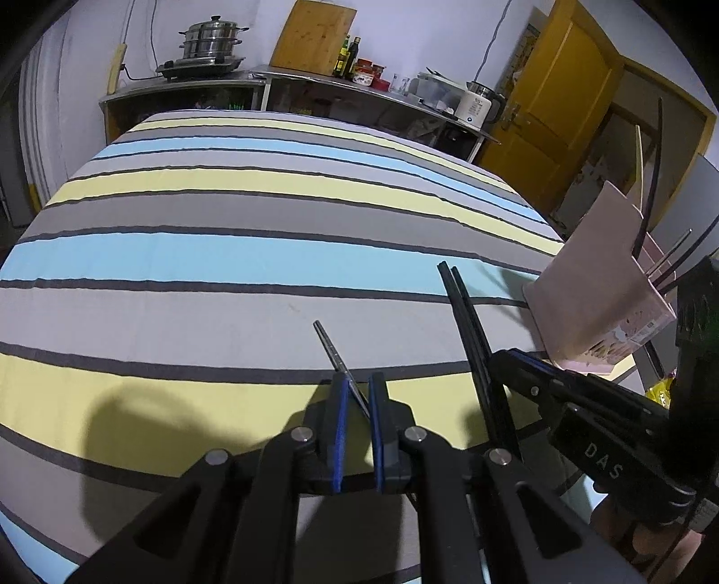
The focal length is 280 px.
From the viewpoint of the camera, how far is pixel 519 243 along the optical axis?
0.300 meters

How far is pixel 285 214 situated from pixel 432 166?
0.294 meters

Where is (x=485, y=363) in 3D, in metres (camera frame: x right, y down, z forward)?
(0.080, 0.034, 0.155)

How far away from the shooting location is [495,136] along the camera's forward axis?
1097mm

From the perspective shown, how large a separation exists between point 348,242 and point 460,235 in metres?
0.127

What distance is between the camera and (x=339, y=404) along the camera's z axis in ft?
0.304

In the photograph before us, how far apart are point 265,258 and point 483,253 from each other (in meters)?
0.198

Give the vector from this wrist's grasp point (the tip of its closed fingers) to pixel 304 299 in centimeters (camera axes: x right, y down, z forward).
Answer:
(-2.7, -3.9, 1.9)

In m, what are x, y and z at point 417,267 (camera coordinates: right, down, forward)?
(0.045, -0.029, 0.196)

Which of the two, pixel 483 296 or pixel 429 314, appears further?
pixel 483 296

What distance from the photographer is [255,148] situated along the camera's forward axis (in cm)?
25.8

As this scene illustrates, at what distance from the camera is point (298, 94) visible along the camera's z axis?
39.44 inches

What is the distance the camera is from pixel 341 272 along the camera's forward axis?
0.170m

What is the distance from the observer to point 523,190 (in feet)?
4.680

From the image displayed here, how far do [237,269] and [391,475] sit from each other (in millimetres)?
132

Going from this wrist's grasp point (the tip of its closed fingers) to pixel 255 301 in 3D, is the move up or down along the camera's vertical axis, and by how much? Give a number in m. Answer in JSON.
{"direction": "up", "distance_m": 0.038}

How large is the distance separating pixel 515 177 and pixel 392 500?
1.779m

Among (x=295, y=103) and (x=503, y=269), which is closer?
(x=503, y=269)

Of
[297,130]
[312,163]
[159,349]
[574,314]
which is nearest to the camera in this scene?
[159,349]

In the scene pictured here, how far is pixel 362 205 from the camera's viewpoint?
230mm

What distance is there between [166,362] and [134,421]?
0.032m

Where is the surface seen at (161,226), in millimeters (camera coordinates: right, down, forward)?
(-133, -56, 150)

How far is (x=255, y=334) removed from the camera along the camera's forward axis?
0.128 metres

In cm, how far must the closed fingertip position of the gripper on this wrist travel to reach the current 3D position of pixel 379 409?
4.3

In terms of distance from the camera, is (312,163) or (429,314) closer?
(429,314)

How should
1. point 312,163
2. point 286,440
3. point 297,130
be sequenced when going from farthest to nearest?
point 297,130 → point 312,163 → point 286,440

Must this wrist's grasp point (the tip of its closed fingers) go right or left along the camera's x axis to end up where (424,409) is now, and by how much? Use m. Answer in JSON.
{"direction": "right", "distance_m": 0.035}
